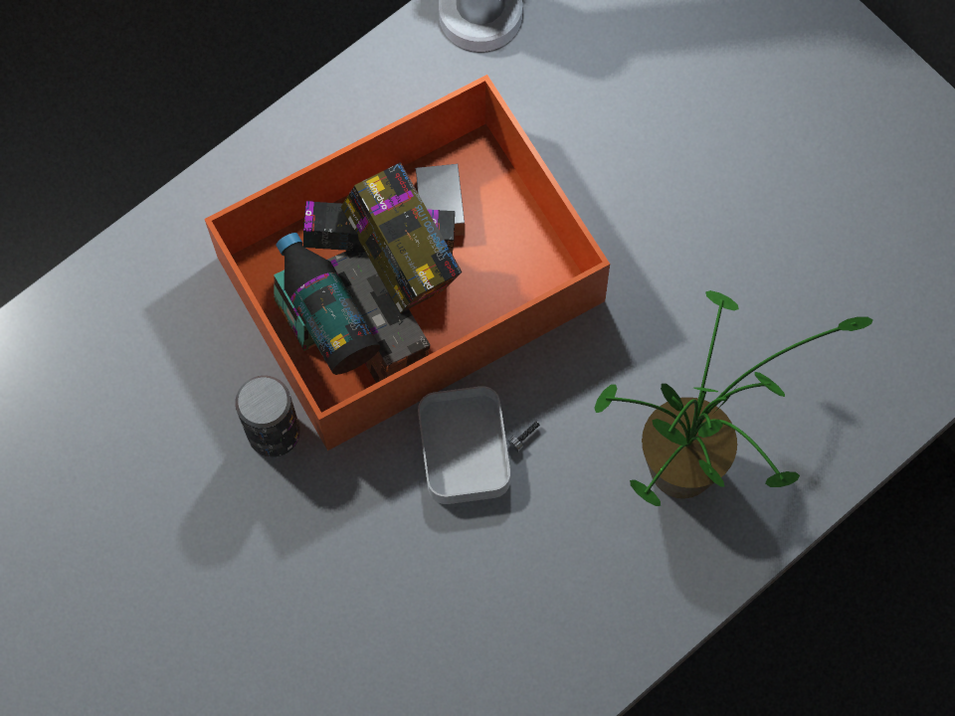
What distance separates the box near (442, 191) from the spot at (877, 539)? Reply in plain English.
The segment joining the box near (442, 191) and the spot at (877, 539) has a length of 4 feet.
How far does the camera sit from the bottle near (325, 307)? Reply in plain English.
The camera's distance to the bottle near (325, 307) comes out to 8 feet.
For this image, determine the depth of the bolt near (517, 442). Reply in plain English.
The camera's distance to the bolt near (517, 442) comes out to 8 feet.
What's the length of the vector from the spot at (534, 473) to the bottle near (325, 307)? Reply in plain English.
The 3D distance between the spot at (534, 473) and the bottle near (325, 307) comes to 1 foot.
